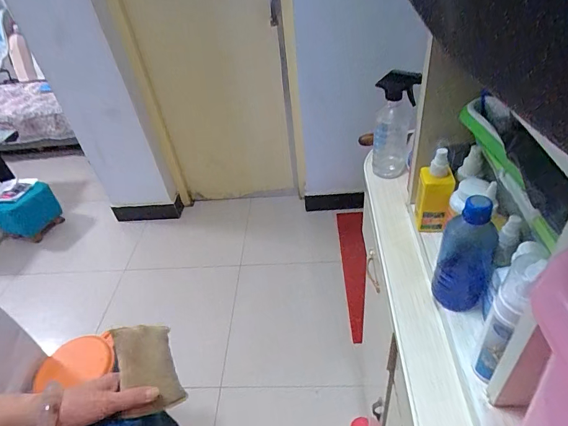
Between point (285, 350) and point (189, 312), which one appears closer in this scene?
point (285, 350)

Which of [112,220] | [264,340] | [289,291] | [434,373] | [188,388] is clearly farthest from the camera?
[112,220]

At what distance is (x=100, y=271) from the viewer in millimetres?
1962

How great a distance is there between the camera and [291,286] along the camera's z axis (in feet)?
5.818

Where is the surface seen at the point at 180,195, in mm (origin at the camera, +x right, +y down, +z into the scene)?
(-657, -109, 2386)

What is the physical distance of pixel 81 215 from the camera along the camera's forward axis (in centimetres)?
229.6

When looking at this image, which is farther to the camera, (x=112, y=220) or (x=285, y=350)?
(x=112, y=220)

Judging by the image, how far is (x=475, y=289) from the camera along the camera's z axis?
0.516 meters

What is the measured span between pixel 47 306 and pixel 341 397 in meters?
1.420

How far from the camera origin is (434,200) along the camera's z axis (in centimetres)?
61.5

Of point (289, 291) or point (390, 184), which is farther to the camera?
point (289, 291)

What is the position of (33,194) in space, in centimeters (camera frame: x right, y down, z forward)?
(-139.9, -10.6, 209.6)

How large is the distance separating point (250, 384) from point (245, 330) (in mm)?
247

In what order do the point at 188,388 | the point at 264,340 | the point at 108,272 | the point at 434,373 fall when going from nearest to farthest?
the point at 434,373 → the point at 188,388 → the point at 264,340 → the point at 108,272

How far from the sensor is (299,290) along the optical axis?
1.752 meters

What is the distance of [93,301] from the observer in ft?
6.067

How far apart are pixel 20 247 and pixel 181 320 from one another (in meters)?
1.111

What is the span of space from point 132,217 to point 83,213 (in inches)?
14.78

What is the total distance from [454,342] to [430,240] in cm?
19.4

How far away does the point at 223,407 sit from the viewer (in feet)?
4.440

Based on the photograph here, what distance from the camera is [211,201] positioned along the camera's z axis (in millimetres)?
2280

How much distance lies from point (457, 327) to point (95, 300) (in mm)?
1799

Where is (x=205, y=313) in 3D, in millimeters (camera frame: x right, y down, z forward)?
(-362, 465, 1731)
